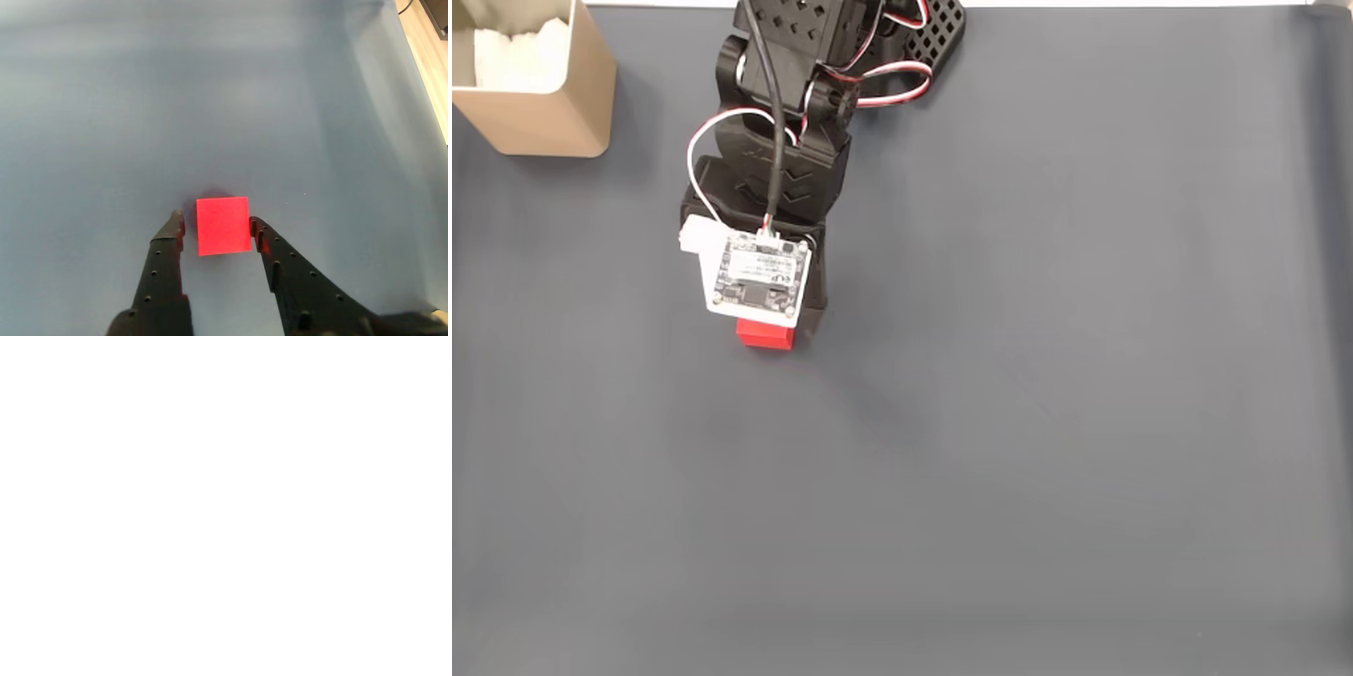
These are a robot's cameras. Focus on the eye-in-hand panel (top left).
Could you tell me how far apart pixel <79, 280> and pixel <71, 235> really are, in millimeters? 35 mm
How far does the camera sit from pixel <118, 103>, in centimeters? 15.6 cm
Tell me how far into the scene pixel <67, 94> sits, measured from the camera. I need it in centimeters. 15.1 cm
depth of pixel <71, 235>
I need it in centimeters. 13.7 cm
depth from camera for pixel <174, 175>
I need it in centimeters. 15.3 cm
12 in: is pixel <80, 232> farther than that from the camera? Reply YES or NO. NO
